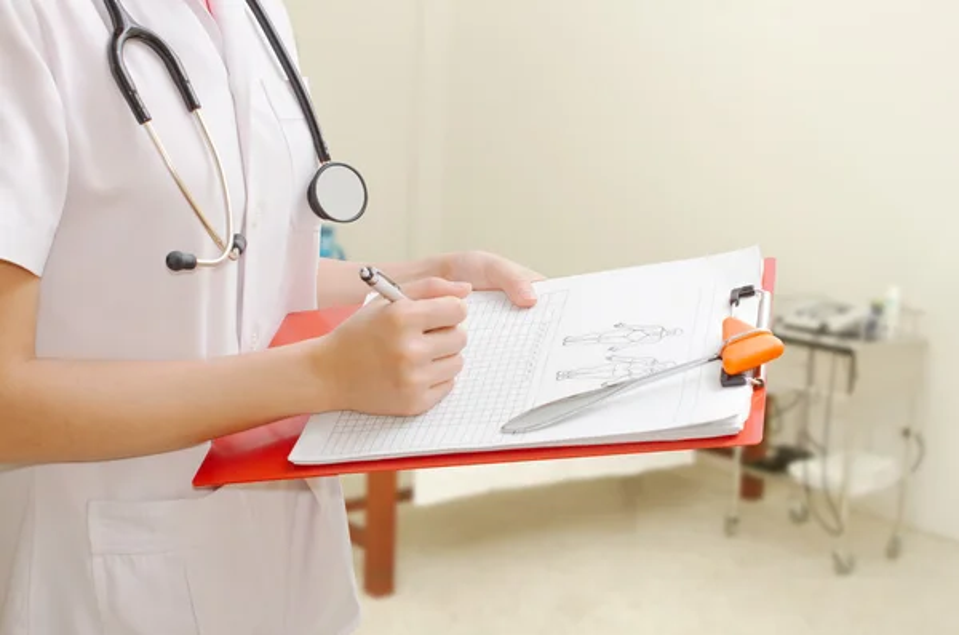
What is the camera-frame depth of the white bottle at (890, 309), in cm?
251.4
